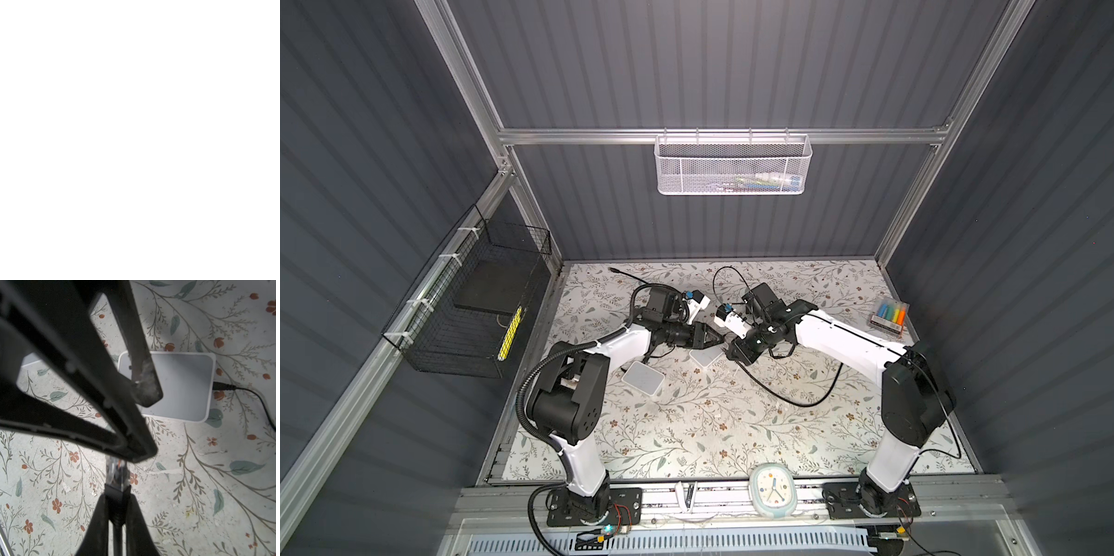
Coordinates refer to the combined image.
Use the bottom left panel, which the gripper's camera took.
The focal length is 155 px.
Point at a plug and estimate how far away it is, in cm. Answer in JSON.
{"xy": [117, 471], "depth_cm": 8.1}
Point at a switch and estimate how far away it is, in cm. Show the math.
Pixel: (185, 392)
Endpoints: (172, 418), (181, 352)
Span in pixels = sqrt((181 - 172)**2 + (418 - 352)**2) = 67 px
Actual span ~ 6.8 cm
Distance from the camera = focal length * actual span / span in pixels = 155 * 6.8 / 67 = 15.7 cm
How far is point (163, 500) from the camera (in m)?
0.187
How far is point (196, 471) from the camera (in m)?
0.178
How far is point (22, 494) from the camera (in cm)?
24.6
